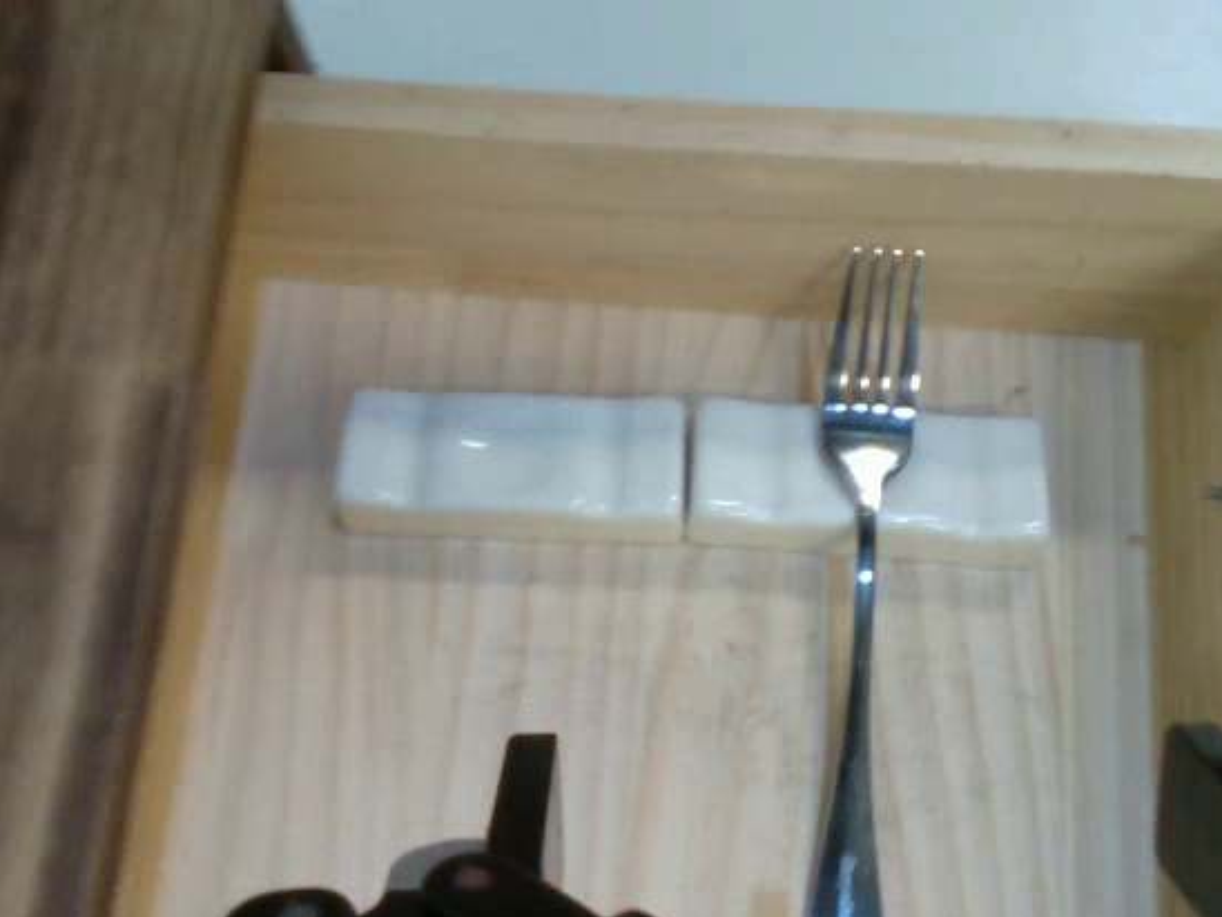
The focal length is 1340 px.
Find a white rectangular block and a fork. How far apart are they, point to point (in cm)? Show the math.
White rectangular block: at (462, 467), depth ≈ 40.2 cm
Fork: at (868, 396), depth ≈ 39.4 cm
Offset in the image plane ≈ 12.1 cm
Depth offset = 40.2 - 39.4 = 0.8 cm
Total distance = √(offset in the image plane² + depth offset²) = √(12.1² + 0.8²) = 12.1 cm
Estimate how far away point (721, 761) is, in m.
0.39
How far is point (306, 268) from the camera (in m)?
0.43
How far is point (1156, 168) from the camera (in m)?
0.35
